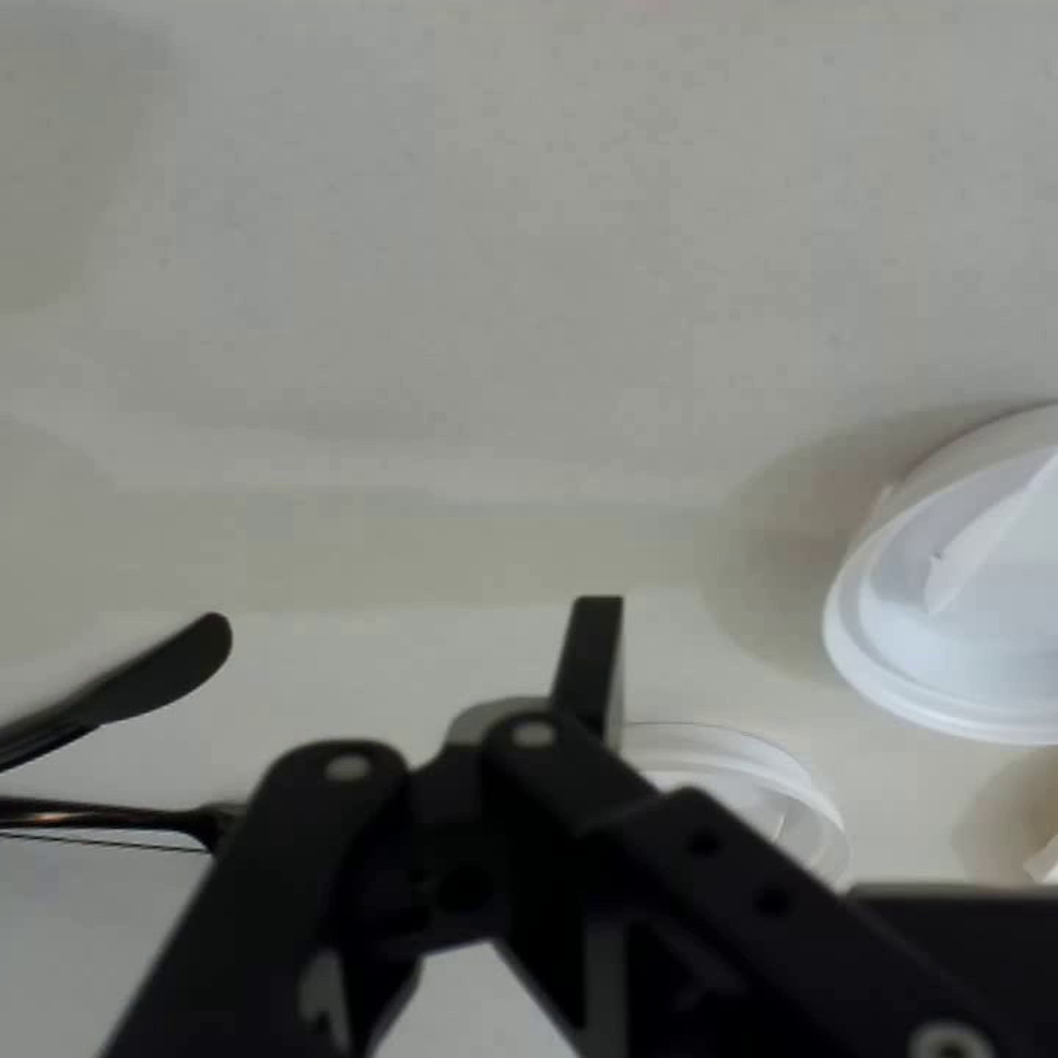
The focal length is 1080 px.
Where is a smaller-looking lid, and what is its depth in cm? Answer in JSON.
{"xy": [686, 754], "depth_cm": 26.6}
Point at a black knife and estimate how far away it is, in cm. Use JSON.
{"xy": [177, 666], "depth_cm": 26.1}
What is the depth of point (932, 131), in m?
0.148
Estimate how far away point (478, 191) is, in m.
0.160
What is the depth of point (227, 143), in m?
0.156
